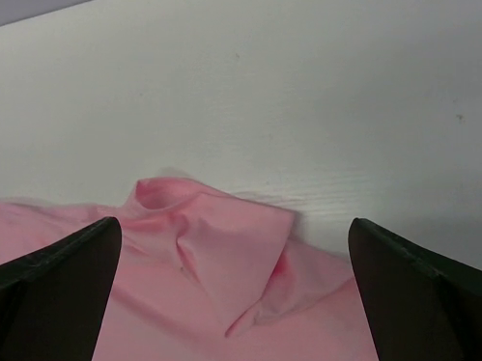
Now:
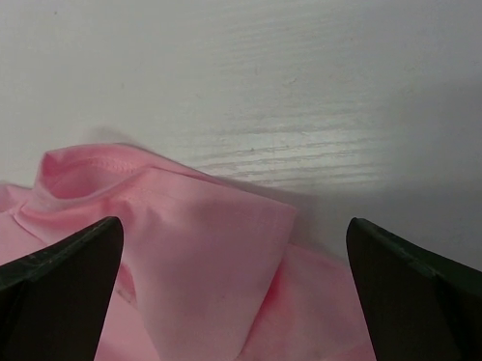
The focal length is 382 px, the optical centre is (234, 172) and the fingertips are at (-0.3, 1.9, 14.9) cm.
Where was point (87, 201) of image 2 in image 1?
[158, 214]
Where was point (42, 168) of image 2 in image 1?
[136, 190]
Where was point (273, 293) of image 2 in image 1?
[280, 265]
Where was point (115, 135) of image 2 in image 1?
[178, 172]
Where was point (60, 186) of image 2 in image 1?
[146, 202]
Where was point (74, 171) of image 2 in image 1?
[154, 193]
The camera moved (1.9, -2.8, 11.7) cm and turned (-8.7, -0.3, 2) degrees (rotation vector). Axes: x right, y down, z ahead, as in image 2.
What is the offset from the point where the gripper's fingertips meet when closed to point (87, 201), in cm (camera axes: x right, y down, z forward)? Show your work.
Match in image 1: (158, 214)
Lens distortion: small
Without the rotation = (158, 214) rotated by (8.7, 0.3, -2) degrees = (161, 158)
Disparity in x = 161 - 87 = 74 px
Pixels from centre = 161 - 234 = -73 px
Depth = (focal length * move right - pixels from centre * move ahead) / disparity = (382 * 1.9 - (-73) * 11.7) / 74 = (725.8 - (-854.1)) / 74 = 1579.9 / 74 = 21.4 cm
Right of the camera = (x - centre x) * depth / focal length = (87 - 234) * 21.4 / 382 = -8.2 cm
Down from the camera = (y - centre y) * depth / focal length = (201 - 172) * 21.4 / 382 = 1.6 cm
From the fingertips = (right, down, depth) - fingertips = (-8.2, 1.6, 21.4) - (-0.3, 1.9, 14.9) = (-7.9, -0.3, 6.5) cm
Between the fingers? no
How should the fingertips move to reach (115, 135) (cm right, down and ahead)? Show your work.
Match in image 1: (178, 172)
Lens distortion: small
Without the rotation = (178, 172) rotated by (8.7, 0.3, -2) degrees = (178, 116)
Disparity in x = 178 - 115 = 63 px
Pixels from centre = 178 - 234 = -56 px
Depth = (focal length * move right - pixels from centre * move ahead) / disparity = (382 * 1.9 - (-56) * 11.7) / 63 = (725.8 - (-655.2)) / 63 = 1381 / 63 = 21.9 cm
Right of the camera = (x - centre x) * depth / focal length = (115 - 234) * 21.9 / 382 = -6.8 cm
Down from the camera = (y - centre y) * depth / focal length = (135 - 172) * 21.9 / 382 = -2.1 cm
From the fingertips = (right, down, depth) - fingertips = (-6.8, -2.1, 21.9) - (-0.3, 1.9, 14.9) = (-6.5, -4.0, 7.0) cm
Between the fingers? no
